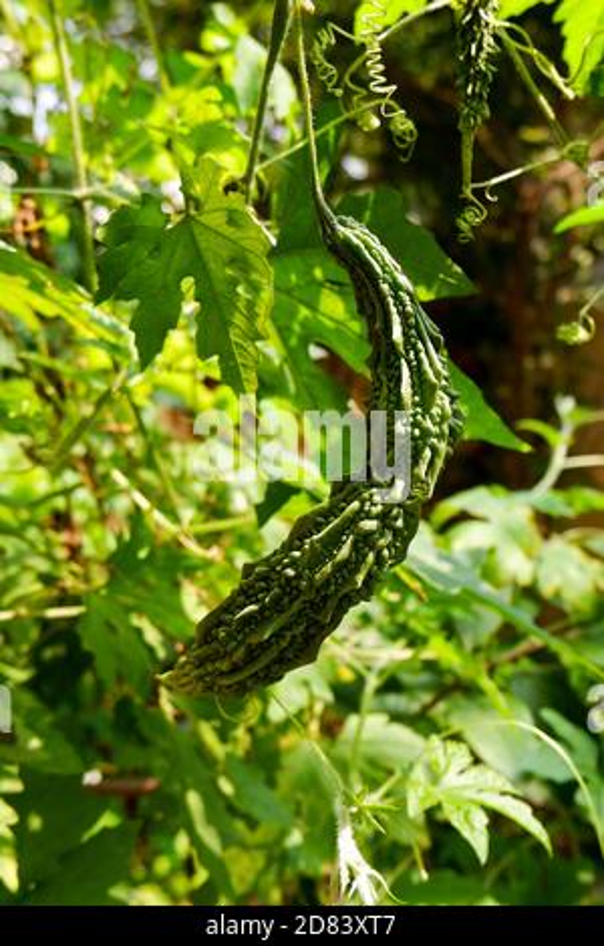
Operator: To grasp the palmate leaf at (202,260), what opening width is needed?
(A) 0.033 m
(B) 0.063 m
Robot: (B)
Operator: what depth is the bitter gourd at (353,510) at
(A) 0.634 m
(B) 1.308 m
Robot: (A)
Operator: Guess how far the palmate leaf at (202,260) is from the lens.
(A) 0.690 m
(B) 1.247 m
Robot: (A)
